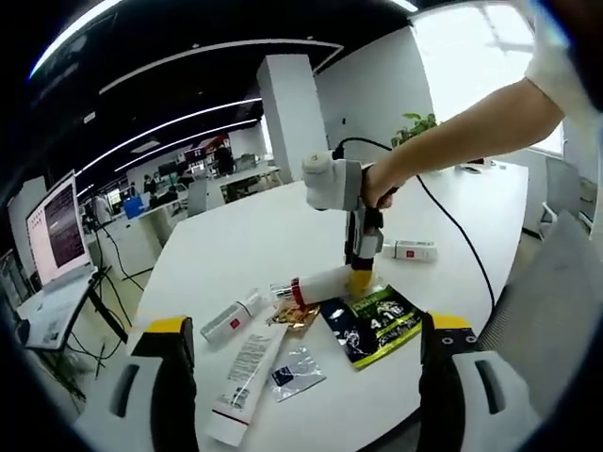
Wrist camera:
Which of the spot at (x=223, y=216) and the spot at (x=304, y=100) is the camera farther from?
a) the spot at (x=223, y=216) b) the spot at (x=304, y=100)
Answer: b)
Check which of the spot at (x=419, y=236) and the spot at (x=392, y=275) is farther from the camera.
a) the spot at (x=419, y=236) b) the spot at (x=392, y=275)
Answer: a)
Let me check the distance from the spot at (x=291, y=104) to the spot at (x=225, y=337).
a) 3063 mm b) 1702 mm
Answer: a)
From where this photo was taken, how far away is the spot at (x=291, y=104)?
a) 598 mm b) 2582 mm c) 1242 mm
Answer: b)
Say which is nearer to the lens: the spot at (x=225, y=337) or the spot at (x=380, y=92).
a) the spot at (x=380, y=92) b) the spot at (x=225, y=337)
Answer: b)
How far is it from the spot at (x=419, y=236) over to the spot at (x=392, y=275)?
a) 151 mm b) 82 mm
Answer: a)
